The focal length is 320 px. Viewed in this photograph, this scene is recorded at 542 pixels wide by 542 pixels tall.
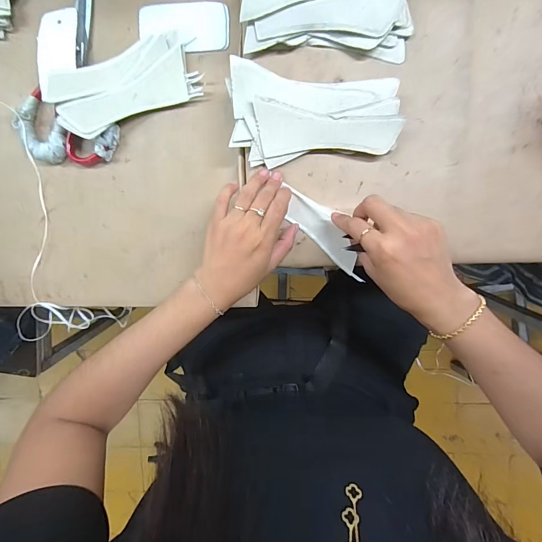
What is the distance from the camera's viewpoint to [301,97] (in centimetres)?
33.2

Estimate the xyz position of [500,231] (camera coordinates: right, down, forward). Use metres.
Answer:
(0.257, -0.045, 0.377)

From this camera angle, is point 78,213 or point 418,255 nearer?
point 418,255

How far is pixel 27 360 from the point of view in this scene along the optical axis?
69.1cm

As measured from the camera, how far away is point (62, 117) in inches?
13.67

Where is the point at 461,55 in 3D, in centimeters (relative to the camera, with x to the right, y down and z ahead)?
(20.2, -23.2, 34.5)

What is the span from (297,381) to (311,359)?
31mm

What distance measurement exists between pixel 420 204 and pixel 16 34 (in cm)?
52.9

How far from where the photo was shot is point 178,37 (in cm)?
36.3

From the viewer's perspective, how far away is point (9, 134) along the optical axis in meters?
0.38

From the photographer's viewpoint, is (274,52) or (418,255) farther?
(274,52)

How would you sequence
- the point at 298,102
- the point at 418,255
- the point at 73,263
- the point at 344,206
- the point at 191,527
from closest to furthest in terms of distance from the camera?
the point at 191,527 → the point at 418,255 → the point at 298,102 → the point at 344,206 → the point at 73,263

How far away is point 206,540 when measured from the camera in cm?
18.0

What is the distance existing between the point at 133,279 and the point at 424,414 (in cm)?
132.4

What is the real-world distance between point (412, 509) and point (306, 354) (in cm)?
21.3

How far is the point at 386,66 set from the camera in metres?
0.35

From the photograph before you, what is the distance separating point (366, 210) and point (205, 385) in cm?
28.2

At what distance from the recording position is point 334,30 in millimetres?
328

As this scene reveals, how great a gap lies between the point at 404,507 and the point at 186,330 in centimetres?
22.7

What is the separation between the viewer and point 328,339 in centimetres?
42.2

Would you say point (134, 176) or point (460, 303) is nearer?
point (460, 303)

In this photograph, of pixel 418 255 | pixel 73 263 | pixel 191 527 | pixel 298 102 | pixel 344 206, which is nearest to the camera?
pixel 191 527

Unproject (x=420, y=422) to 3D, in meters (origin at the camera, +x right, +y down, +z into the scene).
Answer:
(0.579, 0.583, 1.324)
